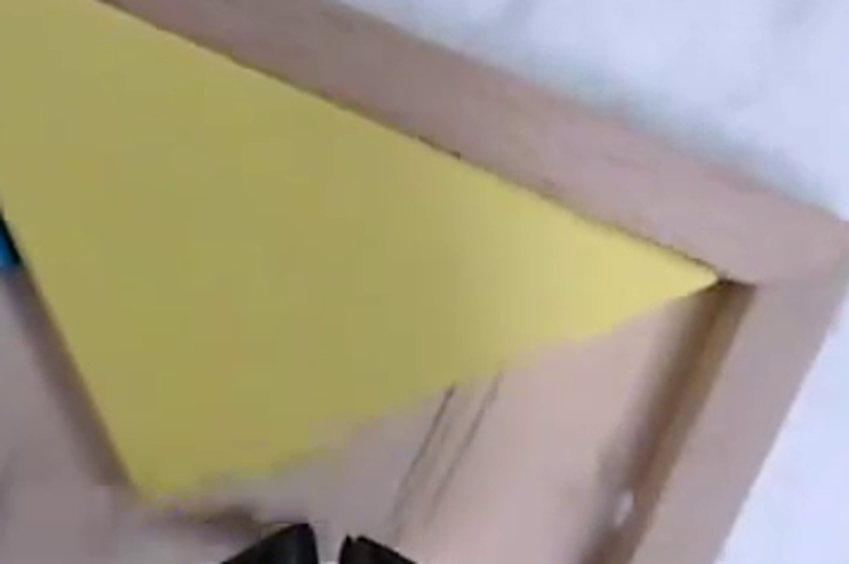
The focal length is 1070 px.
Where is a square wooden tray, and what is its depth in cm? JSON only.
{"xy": [575, 486], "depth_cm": 13.2}
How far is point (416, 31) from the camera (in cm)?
12.0
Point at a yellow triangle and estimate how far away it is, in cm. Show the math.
Position in the image: (264, 268)
Opposite edges: (126, 467), (291, 89)
Apparent size = sqrt((291 - 126)^2 + (467 - 89)^2) = 412 px
True size: about 4.7 cm
Depth = focal length * true size / apparent size = 1070 * 4.7 / 412 = 12.2 cm
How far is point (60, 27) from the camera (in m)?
0.118
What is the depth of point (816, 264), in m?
0.121
